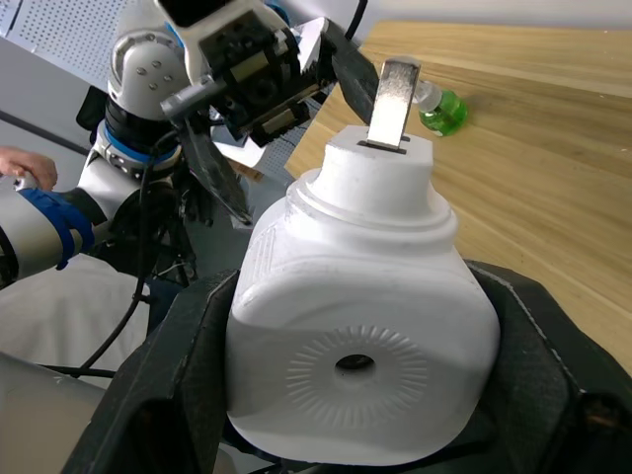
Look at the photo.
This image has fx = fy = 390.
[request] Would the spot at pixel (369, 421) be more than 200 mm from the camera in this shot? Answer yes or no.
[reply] No.
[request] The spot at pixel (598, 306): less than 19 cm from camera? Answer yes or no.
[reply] No.
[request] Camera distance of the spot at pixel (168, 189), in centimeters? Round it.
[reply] I'd estimate 33 cm.
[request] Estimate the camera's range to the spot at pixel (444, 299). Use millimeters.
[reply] It's roughly 69 mm from the lens.
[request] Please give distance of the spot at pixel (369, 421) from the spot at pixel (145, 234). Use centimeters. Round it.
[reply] 30 cm or so.
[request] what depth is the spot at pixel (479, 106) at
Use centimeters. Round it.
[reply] Depth: 41 cm.
